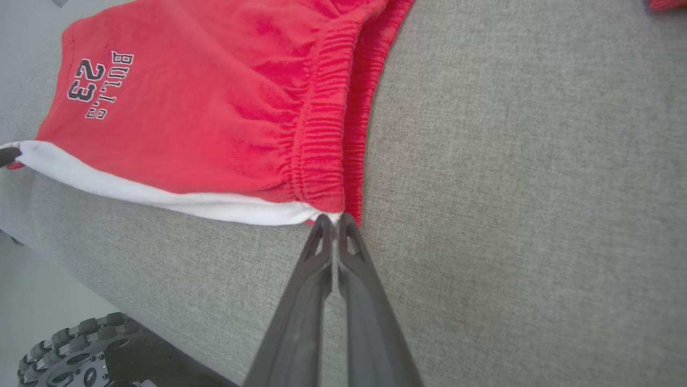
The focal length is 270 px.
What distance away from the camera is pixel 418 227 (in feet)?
0.344

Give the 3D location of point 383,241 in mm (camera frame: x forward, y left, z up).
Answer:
(108, -17, -20)

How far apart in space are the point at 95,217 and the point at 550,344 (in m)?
0.254

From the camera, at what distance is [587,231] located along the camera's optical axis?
3.47 inches

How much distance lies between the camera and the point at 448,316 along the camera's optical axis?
3.72 inches

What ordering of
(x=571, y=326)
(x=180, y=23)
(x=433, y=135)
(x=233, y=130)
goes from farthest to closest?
(x=180, y=23), (x=233, y=130), (x=433, y=135), (x=571, y=326)

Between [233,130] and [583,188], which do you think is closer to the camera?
[583,188]

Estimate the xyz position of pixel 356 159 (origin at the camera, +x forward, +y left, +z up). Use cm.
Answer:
(12.0, -0.6, 1.5)

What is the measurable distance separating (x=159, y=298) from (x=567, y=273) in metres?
0.191

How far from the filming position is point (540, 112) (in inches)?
4.06

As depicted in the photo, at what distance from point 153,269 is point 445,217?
16.0 cm

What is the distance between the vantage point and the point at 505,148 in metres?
0.103

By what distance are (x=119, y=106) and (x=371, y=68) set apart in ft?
0.573

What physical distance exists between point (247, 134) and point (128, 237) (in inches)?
4.15

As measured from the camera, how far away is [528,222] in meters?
0.094

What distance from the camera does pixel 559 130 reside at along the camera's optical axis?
0.327ft

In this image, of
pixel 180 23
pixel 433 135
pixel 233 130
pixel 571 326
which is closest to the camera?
pixel 571 326

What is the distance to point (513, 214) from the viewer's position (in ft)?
0.316

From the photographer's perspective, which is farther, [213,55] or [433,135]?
[213,55]

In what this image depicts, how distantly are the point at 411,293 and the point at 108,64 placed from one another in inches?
10.29

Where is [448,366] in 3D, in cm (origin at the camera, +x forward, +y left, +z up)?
(9.4, -3.8, -6.3)

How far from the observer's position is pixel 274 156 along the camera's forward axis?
0.125 metres
